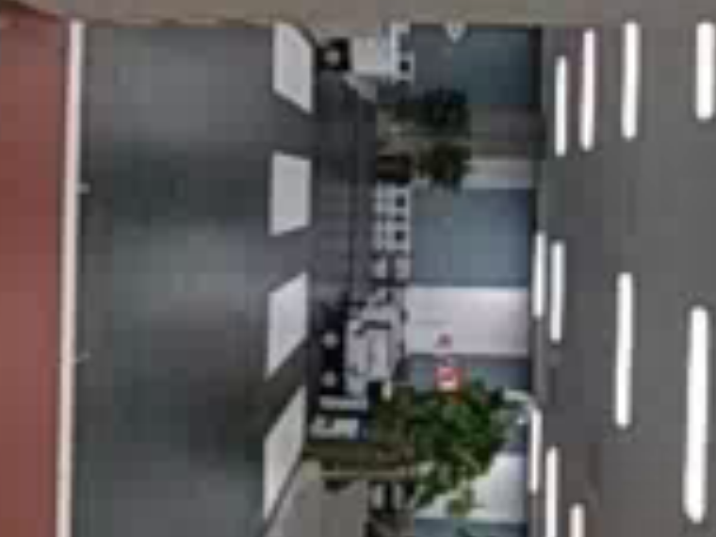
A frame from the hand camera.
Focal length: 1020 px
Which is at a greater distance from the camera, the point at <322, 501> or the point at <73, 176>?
The point at <322, 501>, by depth.
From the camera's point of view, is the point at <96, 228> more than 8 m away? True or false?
False
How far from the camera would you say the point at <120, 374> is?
About 3.72 m from the camera.
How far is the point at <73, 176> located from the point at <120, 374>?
Looks like 0.91 m.
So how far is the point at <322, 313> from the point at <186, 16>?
The distance is about 6.93 m.
